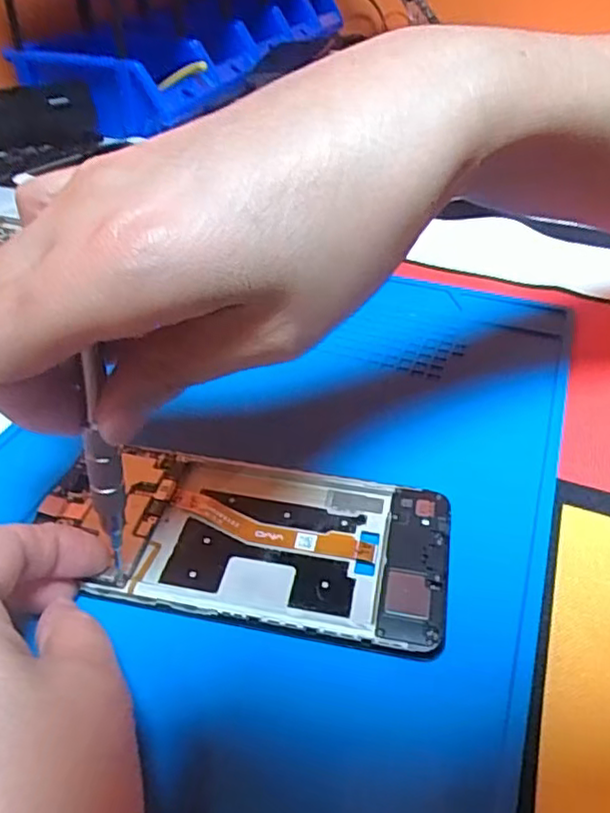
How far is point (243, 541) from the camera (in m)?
0.235
